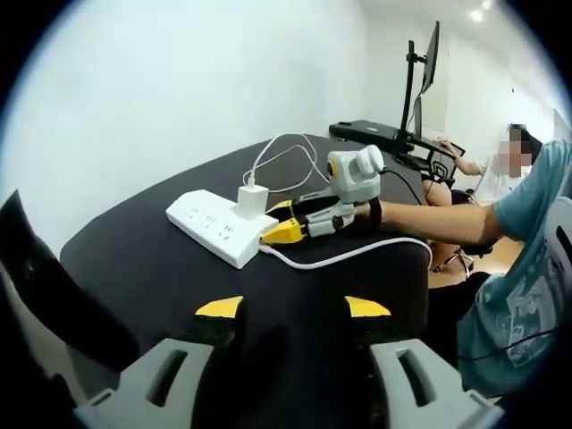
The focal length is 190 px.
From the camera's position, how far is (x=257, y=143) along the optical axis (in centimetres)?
80.5

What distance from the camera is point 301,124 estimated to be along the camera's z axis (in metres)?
1.053

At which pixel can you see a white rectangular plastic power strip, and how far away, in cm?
(219,228), 26.7 cm

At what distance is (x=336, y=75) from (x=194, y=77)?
48.11 inches

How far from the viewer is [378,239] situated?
0.303 metres

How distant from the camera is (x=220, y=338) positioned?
63 millimetres

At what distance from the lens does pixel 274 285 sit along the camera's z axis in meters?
0.230

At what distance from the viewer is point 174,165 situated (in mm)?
514

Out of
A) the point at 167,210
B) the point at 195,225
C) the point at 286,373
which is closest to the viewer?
the point at 286,373

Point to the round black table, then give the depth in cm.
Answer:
[142, 268], 22.5 cm

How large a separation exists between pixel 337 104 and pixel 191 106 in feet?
4.203

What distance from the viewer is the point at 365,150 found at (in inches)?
8.83

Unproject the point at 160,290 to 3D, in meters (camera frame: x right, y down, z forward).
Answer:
(-0.179, 0.105, 0.202)

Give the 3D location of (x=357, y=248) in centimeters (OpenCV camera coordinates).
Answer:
(10.8, 5.4, 28.7)

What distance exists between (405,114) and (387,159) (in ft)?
1.521

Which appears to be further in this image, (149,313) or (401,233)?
(401,233)

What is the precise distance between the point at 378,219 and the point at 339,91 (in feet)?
4.935

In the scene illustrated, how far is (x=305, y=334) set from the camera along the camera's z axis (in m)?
0.174

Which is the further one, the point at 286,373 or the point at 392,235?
the point at 392,235
